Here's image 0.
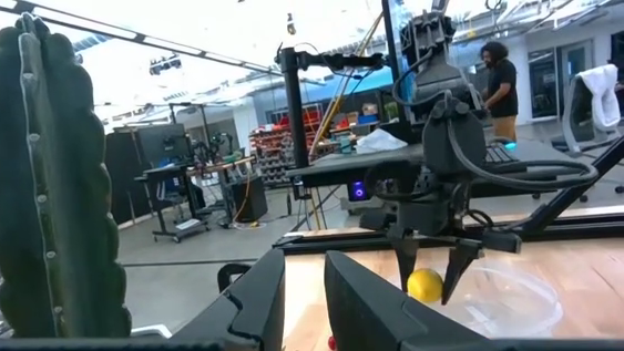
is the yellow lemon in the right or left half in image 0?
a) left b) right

b

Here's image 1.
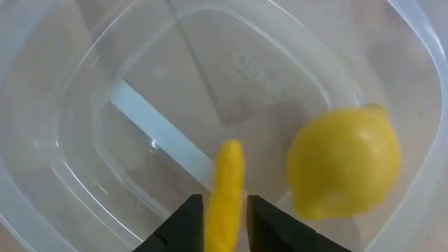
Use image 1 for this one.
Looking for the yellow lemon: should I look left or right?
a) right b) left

a

